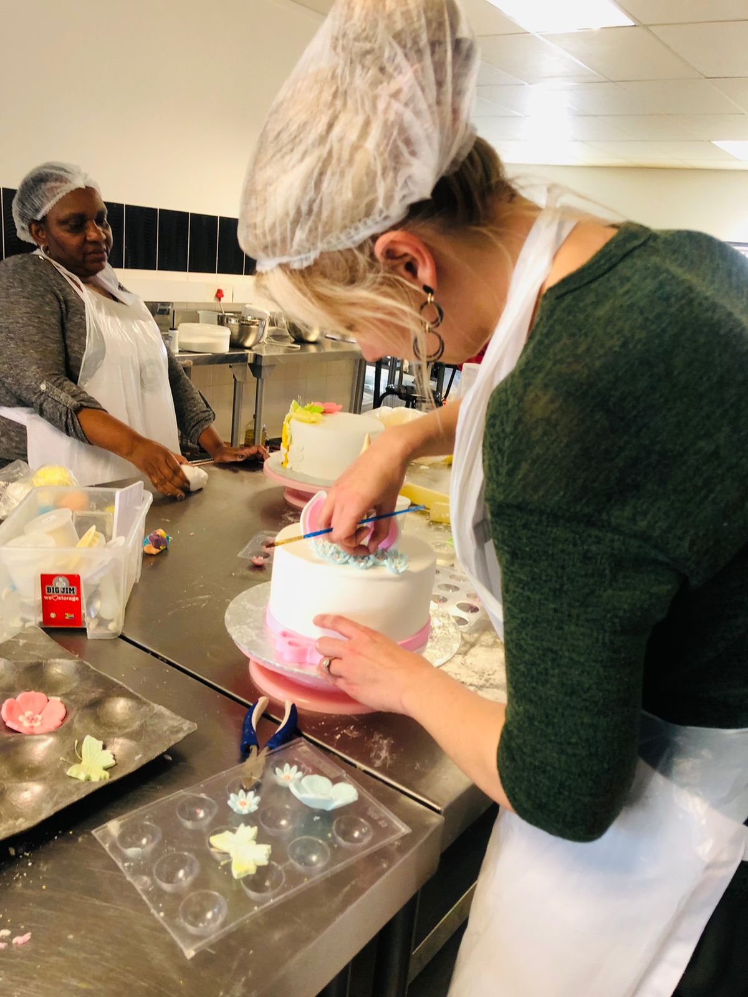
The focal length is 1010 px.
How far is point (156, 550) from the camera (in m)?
1.479
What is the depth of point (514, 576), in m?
0.792
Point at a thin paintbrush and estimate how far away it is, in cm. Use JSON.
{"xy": [330, 528], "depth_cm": 120.8}
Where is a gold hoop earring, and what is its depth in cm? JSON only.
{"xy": [430, 326], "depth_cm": 94.2}
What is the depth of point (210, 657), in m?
1.214
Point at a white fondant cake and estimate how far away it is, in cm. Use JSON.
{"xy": [352, 589], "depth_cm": 111.9}
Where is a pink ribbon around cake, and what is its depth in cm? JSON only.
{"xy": [307, 644], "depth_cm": 112.1}
